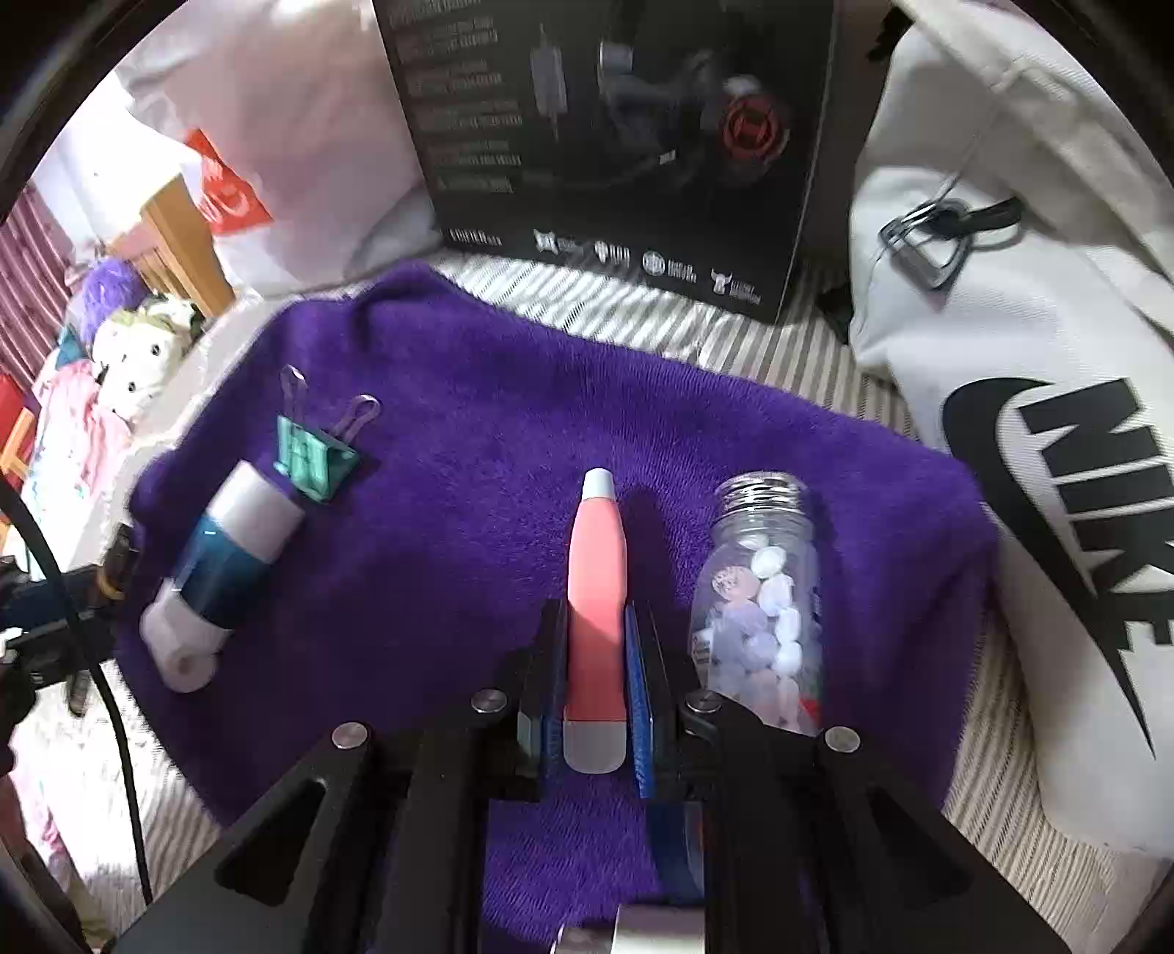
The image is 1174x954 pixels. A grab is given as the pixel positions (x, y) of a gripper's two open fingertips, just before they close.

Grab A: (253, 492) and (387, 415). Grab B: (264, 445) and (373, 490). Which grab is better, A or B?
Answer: B

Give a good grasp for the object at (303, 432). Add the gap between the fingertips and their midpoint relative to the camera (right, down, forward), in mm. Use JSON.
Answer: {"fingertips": [[258, 459], [387, 462]], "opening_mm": 81, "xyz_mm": [-121, -17, 166]}

